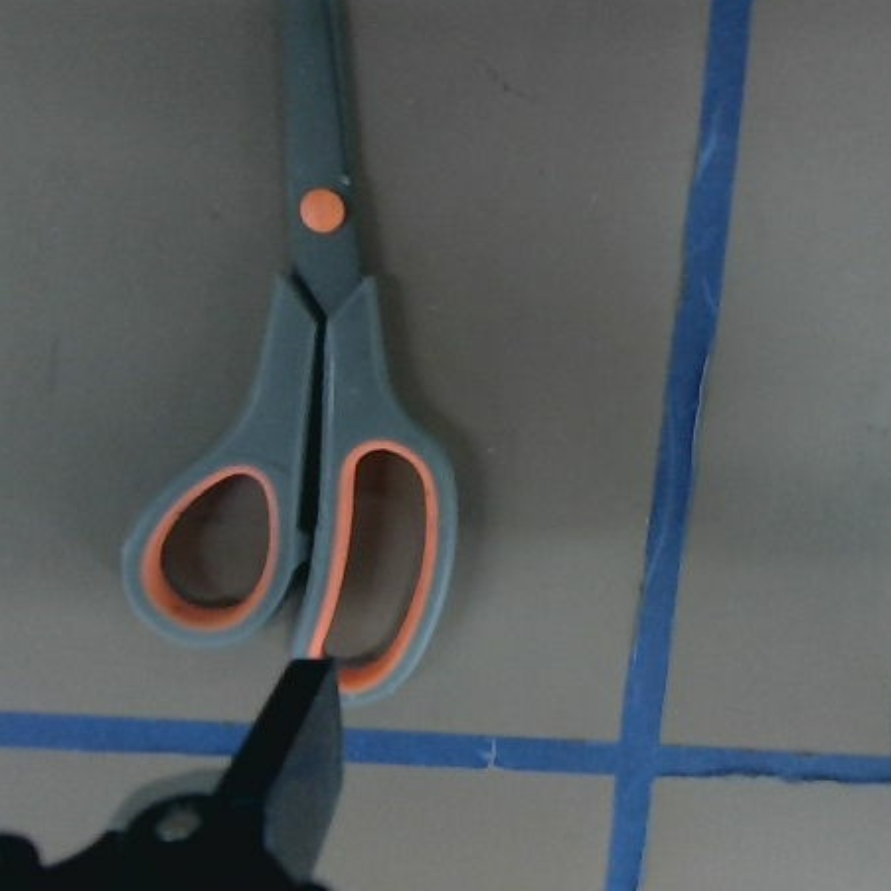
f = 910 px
In end-effector terms, how much left/right and up/down until the tool tip points at the scissors?
Options: 6.1 cm right, 5.5 cm up | 6.1 cm left, 5.5 cm up | 6.1 cm left, 5.5 cm down | 6.1 cm right, 5.5 cm down
Answer: 6.1 cm left, 5.5 cm up
What forward advance puts the fingertips level with the scissors?
Options: 2.8 cm | 4.9 cm
Answer: 4.9 cm
